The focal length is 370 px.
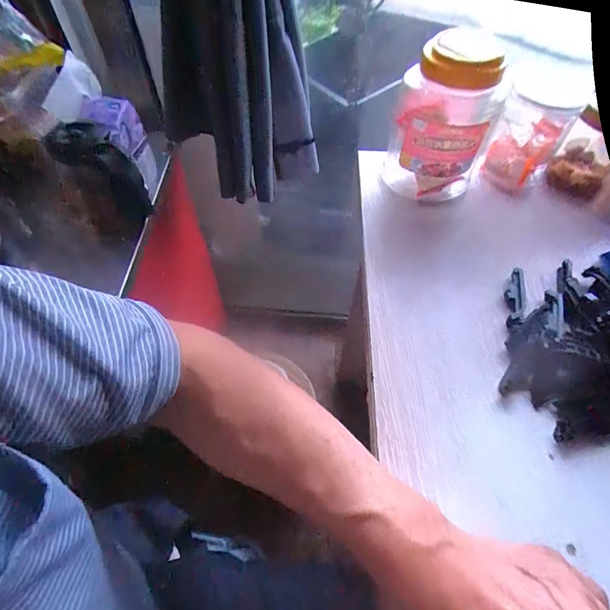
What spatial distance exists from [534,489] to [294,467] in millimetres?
202

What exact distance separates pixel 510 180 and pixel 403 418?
0.359 meters

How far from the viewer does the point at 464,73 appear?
0.379 meters

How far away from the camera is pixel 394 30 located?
787 mm

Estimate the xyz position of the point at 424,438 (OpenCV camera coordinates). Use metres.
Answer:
(0.104, 0.117, 0.324)

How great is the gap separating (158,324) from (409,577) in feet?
0.746

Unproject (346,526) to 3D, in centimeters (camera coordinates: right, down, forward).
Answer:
(2.7, 14.2, 23.8)

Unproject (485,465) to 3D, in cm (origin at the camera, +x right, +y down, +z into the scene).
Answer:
(15.1, 13.4, 31.1)

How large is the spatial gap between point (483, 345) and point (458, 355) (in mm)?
27

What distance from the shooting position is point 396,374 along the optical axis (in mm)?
357

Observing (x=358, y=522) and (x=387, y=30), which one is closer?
(x=358, y=522)

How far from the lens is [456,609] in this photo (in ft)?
0.693

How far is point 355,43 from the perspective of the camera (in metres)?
0.742

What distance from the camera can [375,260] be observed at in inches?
17.11

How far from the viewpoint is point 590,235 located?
0.442 m

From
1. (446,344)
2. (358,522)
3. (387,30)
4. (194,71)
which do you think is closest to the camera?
(358,522)

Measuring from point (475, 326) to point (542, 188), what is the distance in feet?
0.822

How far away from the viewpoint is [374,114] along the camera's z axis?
98.0cm

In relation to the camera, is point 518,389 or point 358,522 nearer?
point 358,522

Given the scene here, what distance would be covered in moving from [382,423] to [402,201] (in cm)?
29.8

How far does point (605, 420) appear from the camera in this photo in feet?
1.075

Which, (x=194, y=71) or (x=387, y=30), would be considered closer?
(x=194, y=71)

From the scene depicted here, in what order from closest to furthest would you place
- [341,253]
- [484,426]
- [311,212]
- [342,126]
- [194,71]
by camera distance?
[484,426] < [194,71] < [342,126] < [311,212] < [341,253]
